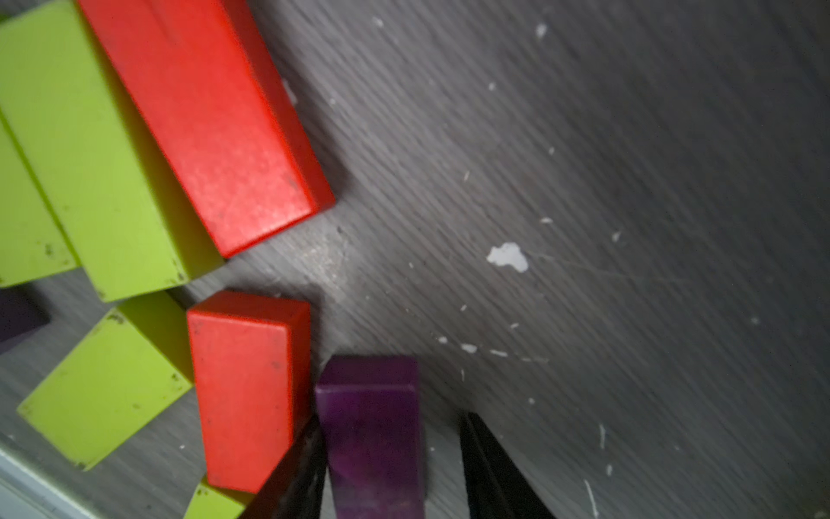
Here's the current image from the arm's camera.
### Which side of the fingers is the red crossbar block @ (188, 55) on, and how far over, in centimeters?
left by 4.4

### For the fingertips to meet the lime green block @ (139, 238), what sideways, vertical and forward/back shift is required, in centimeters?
left by 6.5 / up by 6.0 / forward by 0.3

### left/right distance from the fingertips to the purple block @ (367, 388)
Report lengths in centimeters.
left by 0.9

